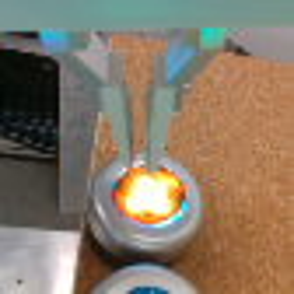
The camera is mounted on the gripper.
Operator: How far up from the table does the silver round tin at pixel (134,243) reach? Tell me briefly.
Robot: It stands 4.1 centimeters high.
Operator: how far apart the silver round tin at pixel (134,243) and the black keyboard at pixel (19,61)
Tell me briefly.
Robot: approx 157.1 centimeters
